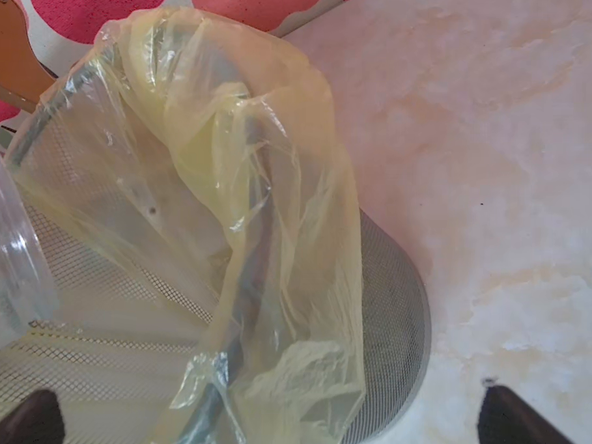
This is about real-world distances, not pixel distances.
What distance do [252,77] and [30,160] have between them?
0.185 metres

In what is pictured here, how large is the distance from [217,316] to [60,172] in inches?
7.54

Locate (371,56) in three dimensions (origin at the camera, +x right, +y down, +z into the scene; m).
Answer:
(0.084, -0.176, 0.481)

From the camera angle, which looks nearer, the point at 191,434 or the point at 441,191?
the point at 191,434

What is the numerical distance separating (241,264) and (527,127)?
323 mm

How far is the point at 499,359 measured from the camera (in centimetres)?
34.7

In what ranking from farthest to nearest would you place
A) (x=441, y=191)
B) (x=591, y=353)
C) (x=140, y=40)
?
(x=441, y=191)
(x=591, y=353)
(x=140, y=40)

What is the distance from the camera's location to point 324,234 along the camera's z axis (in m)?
0.167

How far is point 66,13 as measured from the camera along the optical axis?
1.737 ft

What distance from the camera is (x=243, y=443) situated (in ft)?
0.486

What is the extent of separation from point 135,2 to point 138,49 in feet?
1.275

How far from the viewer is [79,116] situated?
26.3 centimetres

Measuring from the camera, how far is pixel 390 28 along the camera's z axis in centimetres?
47.8

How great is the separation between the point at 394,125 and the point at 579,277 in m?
0.196

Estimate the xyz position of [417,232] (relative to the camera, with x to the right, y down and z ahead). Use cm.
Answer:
(10.7, 0.6, 40.3)

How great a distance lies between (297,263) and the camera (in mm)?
156

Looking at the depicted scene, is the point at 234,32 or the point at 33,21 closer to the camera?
the point at 234,32

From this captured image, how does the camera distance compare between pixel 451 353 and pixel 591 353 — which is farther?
pixel 451 353

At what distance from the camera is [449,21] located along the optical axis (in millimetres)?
440

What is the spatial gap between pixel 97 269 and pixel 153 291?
0.052m

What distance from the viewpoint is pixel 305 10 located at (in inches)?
22.42

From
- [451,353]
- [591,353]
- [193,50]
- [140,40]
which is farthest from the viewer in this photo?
[451,353]

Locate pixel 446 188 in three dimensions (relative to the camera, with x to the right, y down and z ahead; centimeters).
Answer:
(13.3, -3.1, 40.0)
